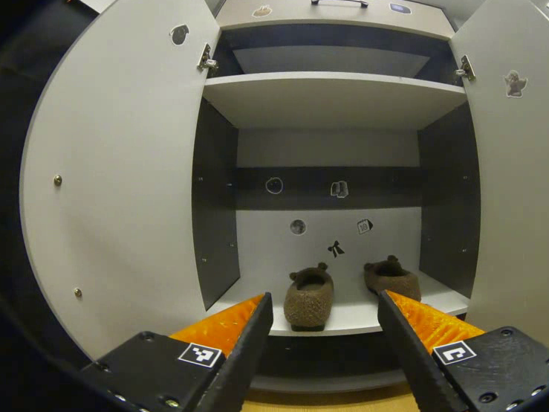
| further back: pixel (326, 329) or pixel (157, 109) | Pixel (326, 329) |
| deeper object, pixel (353, 105) vs pixel (226, 265) | Pixel (226, 265) |
| closest between pixel (351, 179) and pixel (206, 278) | Pixel (206, 278) |
| straight-line distance pixel (353, 105) to pixel (345, 154) | 180 millimeters |
| pixel (345, 154) distance from viewpoint | 565 millimeters |
